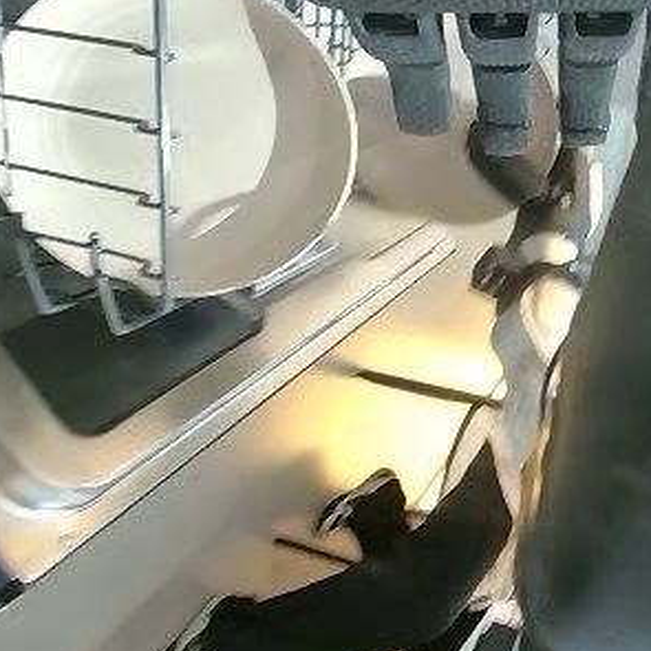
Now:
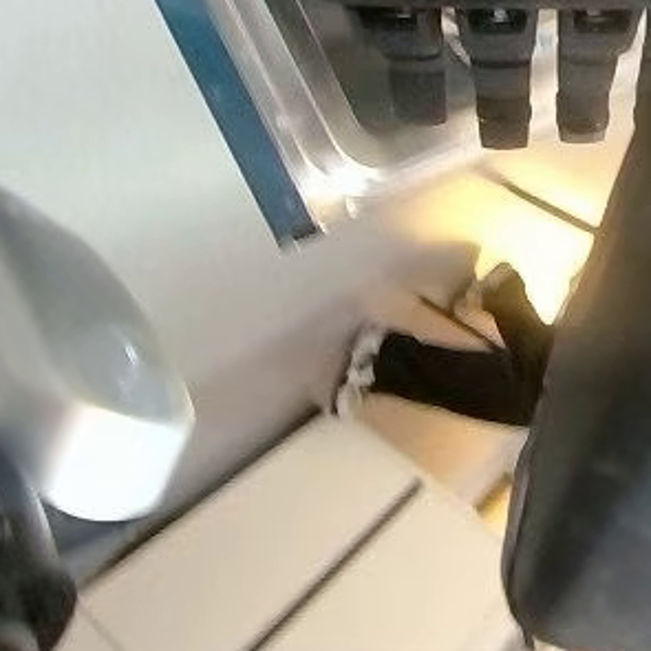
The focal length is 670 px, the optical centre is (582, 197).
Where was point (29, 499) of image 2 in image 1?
out of view
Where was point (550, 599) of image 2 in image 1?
on the gripper
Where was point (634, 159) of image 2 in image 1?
on the gripper
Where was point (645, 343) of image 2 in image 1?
on the gripper
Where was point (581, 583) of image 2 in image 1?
on the gripper
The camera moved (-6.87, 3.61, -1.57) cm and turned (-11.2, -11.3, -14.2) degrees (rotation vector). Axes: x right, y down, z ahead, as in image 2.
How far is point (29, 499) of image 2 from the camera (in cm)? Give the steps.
Same point in image 1: out of view, so can't triangulate
Depth by eye ≈ 23.1 cm
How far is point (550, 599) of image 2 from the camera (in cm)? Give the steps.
Same point in image 1: it moves with the camera, so can't triangulate
Depth by eye ≈ 8.6 cm
